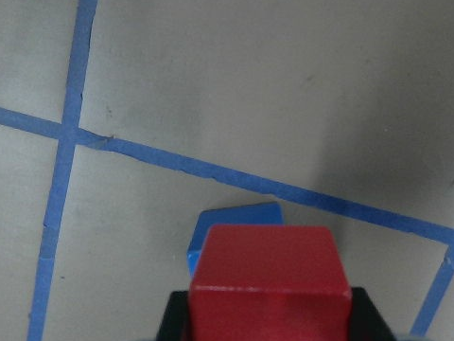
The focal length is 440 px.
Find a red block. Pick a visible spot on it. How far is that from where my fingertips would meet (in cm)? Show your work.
Where the fingertips would meet: at (266, 313), depth ≈ 16.0 cm
Red block: at (270, 292), depth ≈ 13.0 cm
Forward = object depth - fingertip depth = 13.0 - 16.0 = -3.0 cm
Right of the fingertips ≈ -0.1 cm
Down from the fingertips ≈ -1.7 cm
Straight-line distance = √(forward² + right² + down²) = √((-3.0)² + (-0.1)² + (-1.7)²) = 3.4 cm
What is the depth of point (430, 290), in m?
0.268
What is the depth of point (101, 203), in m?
0.264
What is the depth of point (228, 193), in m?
0.258
